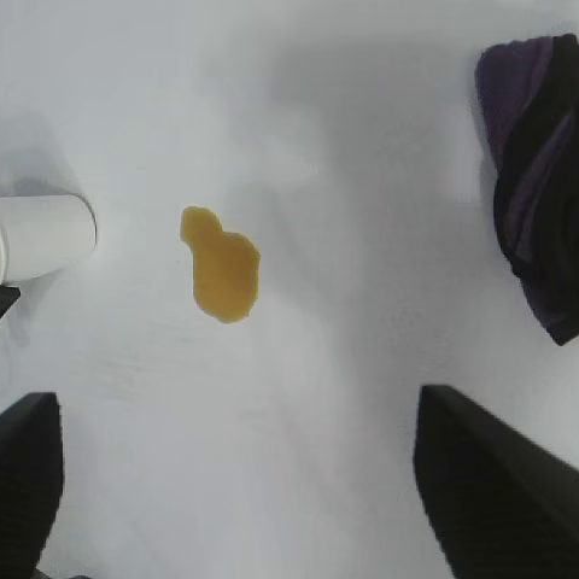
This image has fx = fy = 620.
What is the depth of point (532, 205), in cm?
22.7
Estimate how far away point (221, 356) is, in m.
0.379
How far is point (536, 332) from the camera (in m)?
0.265
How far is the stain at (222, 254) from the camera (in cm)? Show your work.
True span ≈ 6.8 cm
Edges: (213, 213), (237, 321)
Span in pixels = √((237 − 213)² + (321 − 213)²) = 111 px
Depth = focal length × true span / span in pixels = 620 × 6.8 / 111 = 38.0 cm
